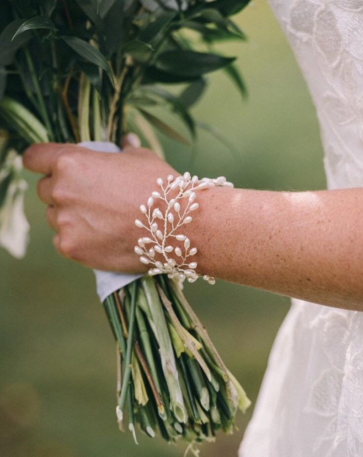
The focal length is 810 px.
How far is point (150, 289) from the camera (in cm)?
53.3
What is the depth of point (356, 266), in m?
0.419
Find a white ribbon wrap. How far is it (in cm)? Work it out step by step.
Position in the image: (109, 277)
Edges: (100, 141), (111, 292)
Apparent size = √((111 - 100)² + (292 - 141)²) = 151 px
Actual size ≈ 10.0 cm
Distance from the camera = focal length · actual size / apparent size = 810 · 10.0 / 151 = 53.6 cm
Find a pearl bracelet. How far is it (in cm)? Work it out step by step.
Position in the image: (172, 227)
Edges: (163, 273), (184, 173)
Apparent size = √((184 - 163)² + (273 - 173)²) = 102 px
Actual size ≈ 6.1 cm
Distance from the camera = focal length · actual size / apparent size = 810 · 6.1 / 102 = 48.4 cm
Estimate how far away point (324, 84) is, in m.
0.501
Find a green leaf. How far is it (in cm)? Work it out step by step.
Position in the image: (190, 62)
Edges: (156, 62), (234, 59)
Apparent size = √((234 - 156)² + (62 - 59)²) = 78 px
Actual size ≈ 5.9 cm
Distance from the camera = focal length · actual size / apparent size = 810 · 5.9 / 78 = 61.3 cm
